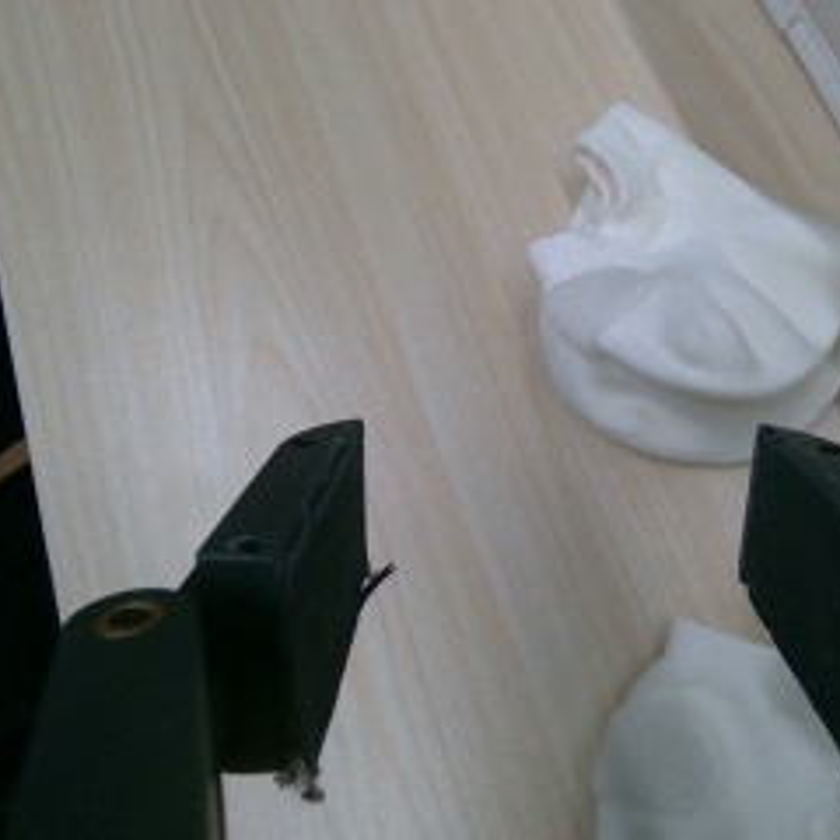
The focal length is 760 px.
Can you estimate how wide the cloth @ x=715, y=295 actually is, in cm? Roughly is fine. Around 8 cm across.
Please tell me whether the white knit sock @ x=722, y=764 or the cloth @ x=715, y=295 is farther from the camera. Farther: the cloth
